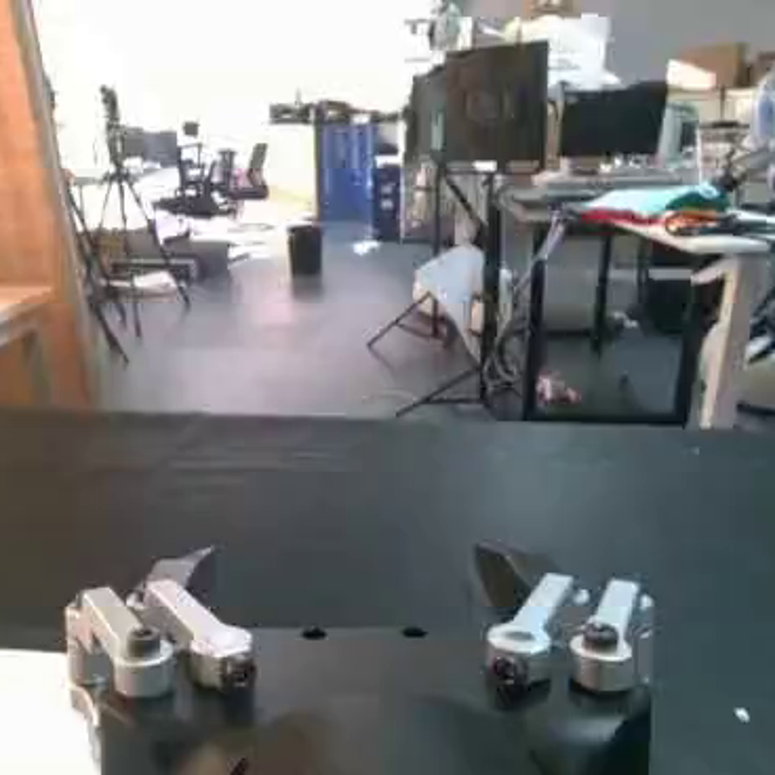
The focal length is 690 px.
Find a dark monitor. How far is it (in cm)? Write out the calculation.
Pixel: (609, 118)
Edge pixels: (612, 89), (612, 154)
Apparent size = 154 - 89 = 65 px
Physical size ≈ 36.3 cm
Distance = focal length * physical size / apparent size = 690 * 36.3 / 65 = 385.3 cm
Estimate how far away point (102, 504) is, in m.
0.503
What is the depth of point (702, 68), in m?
6.902
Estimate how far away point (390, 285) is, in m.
4.942
